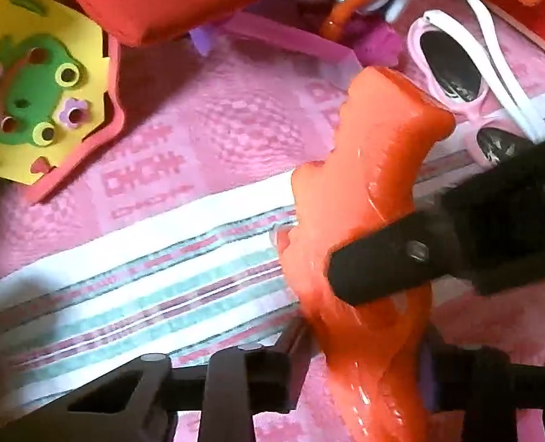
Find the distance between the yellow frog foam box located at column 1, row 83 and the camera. ~15.6 centimetres
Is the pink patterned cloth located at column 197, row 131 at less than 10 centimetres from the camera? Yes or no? no
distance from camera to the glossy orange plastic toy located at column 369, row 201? ~12.7 centimetres
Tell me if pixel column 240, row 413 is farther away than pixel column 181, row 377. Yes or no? no
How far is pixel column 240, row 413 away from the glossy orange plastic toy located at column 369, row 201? ~7.4 centimetres
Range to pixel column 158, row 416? ~8.2 centimetres
